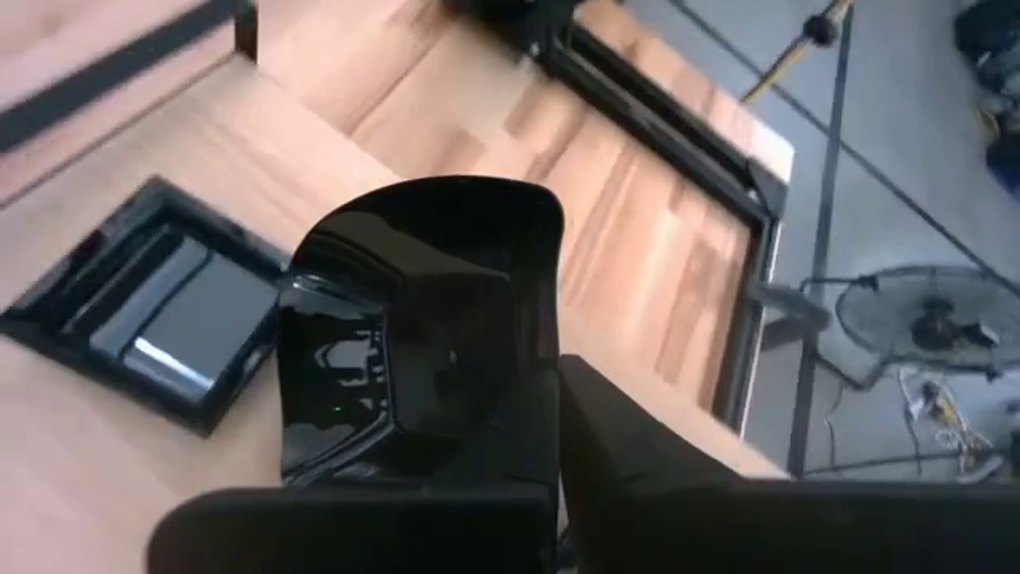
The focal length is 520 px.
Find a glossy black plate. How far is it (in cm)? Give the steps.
Pixel: (150, 311)
Opposite edges: (75, 250), (258, 364)
Size in pixels = √((258 - 75)² + (364 - 250)²) = 216 px
Actual size ≈ 6.3 cm
Depth = focal length × actual size / size in pixels = 520 × 6.3 / 216 = 15.2 cm
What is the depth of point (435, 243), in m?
0.130
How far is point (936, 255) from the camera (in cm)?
256.0
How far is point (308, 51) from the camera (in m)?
0.417
